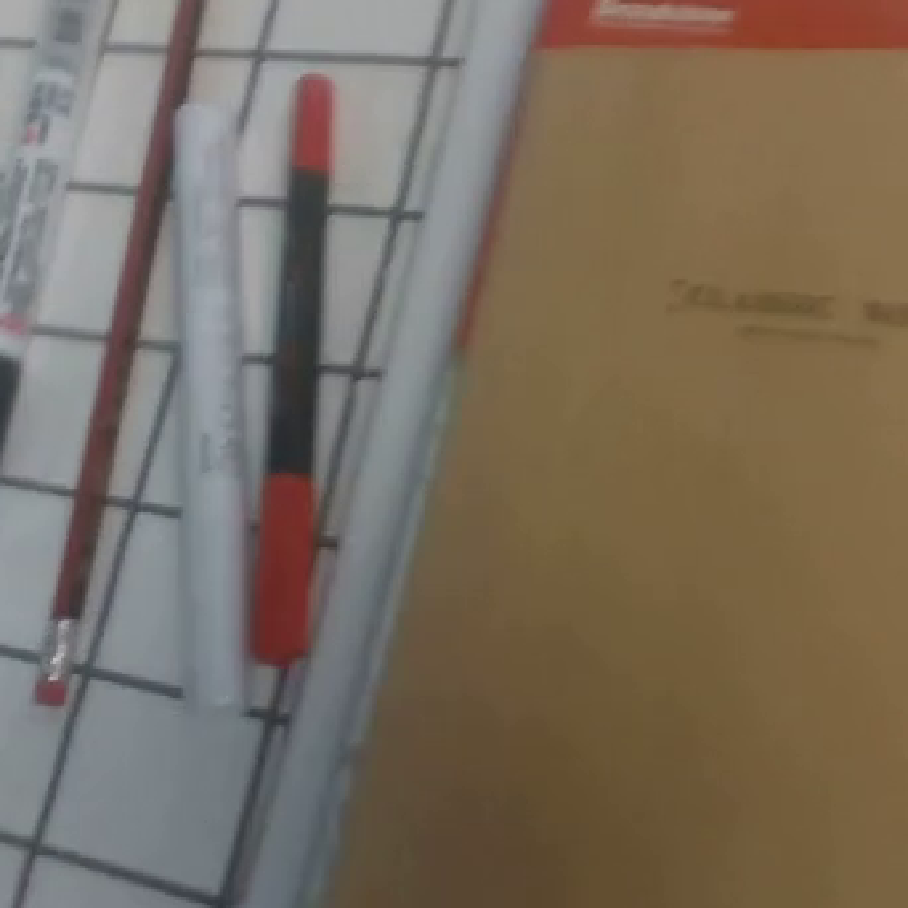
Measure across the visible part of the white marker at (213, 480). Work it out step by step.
Physical span ≈ 14.3 cm
Endpoints: (208, 107), (217, 707)
Span in pixels = √((217 - 208)² + (707 - 107)²) = 600 px
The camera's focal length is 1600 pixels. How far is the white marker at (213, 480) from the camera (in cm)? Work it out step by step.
Depth = focal length · physical span / span in pixels = 1600 · 14.3 / 600 = 38.1 cm
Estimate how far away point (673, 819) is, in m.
0.283
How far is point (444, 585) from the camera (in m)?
0.312
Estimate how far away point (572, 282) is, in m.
0.324
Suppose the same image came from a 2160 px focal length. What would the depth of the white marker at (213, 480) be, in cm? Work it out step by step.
Depth = focal length · physical span / span in pixels = 2160 · 14.3 / 600 = 51.5 cm
